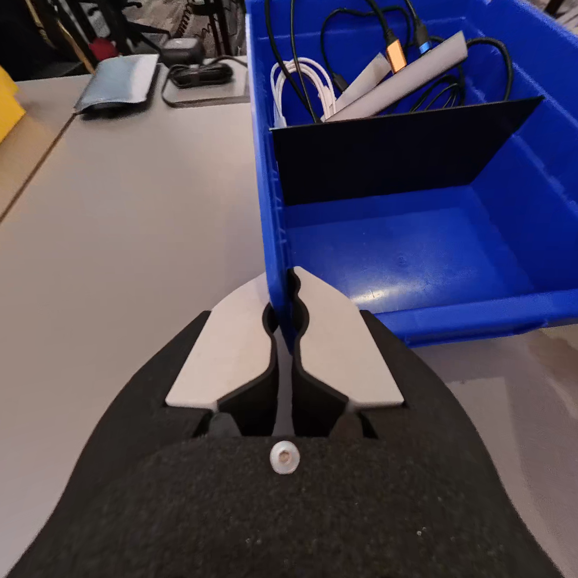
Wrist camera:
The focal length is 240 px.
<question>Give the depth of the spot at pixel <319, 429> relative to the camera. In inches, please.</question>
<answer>6.2</answer>
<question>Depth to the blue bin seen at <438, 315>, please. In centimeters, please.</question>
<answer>12.9</answer>
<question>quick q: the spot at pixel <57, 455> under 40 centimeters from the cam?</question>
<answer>Yes</answer>
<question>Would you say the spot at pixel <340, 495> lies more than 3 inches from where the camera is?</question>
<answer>No</answer>
